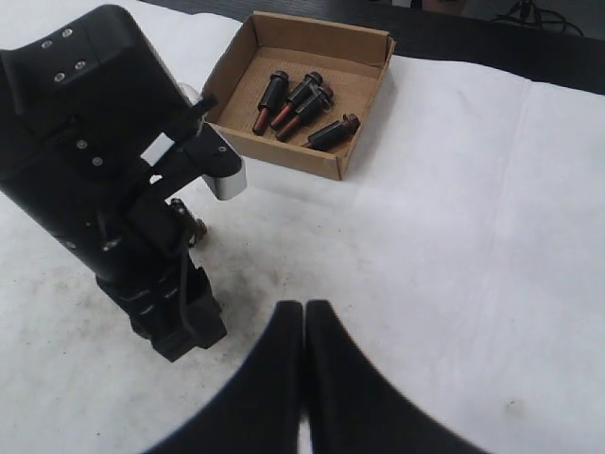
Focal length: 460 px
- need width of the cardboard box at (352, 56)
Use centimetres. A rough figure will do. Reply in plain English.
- The cardboard box at (352, 56) is roughly 16 cm across.
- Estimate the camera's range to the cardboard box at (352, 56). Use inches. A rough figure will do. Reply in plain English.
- In camera coordinates, the cardboard box at (352, 56) has a depth of 19 in.
